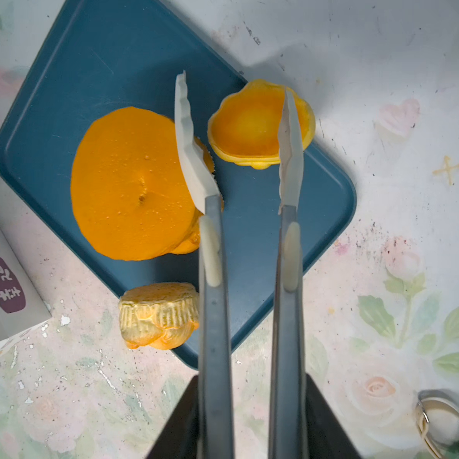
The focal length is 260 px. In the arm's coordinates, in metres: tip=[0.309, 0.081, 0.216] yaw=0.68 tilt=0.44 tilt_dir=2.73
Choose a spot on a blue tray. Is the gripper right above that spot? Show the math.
Blue tray: pixel (116, 49)
Where the gripper would land: (245, 388)
Gap right in the image ~ -0.185 m
Gap up in the image ~ 0.232 m
Image right, in the arm's axes = (cos(yaw), sin(yaw)) = (cos(0.68), sin(0.68)) = (0.778, 0.629)
Image up, in the arm's axes = (-sin(yaw), cos(yaw)) = (-0.629, 0.778)
Move = gap right * image right + gap up * image up = -0.185 * (0.778, 0.629) + 0.232 * (-0.629, 0.778) = (-0.290, 0.064) m
Goal = tip + move = (0.309, 0.081) + (-0.290, 0.064) = (0.019, 0.145) m
Length of the move = sqrt((-0.290)**2 + 0.064**2) = 0.297 m
Lined up (within 0.02 m)? 0.297 >= 0.02, so no
